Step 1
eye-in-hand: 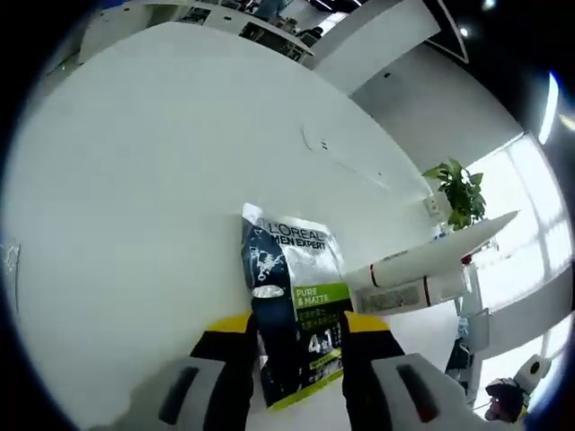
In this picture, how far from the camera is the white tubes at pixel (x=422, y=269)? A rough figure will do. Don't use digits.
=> Thirteen centimetres.
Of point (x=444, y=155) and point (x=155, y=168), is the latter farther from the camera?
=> No.
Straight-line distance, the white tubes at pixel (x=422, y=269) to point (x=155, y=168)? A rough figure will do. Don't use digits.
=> Twenty-four centimetres.
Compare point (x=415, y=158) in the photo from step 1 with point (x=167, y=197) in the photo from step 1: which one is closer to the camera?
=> Point (x=167, y=197) in the photo from step 1.
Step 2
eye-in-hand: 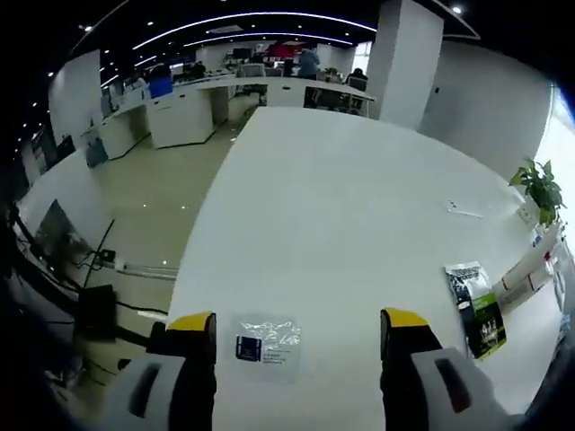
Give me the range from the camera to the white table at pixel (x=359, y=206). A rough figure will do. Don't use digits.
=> Twenty-seven centimetres.
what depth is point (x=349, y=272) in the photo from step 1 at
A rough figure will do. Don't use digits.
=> Twenty centimetres.
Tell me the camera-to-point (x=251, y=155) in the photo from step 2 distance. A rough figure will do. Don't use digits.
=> Thirty-five centimetres.
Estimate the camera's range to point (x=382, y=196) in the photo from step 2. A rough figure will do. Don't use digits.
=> Thirty centimetres.
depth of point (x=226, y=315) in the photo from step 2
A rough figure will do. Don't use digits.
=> Sixteen centimetres.
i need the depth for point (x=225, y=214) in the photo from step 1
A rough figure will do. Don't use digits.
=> Fourteen centimetres.
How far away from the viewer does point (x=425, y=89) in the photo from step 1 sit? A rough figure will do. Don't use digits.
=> One hundred seventy-two centimetres.
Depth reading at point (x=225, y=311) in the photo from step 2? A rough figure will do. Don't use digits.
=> Sixteen centimetres.
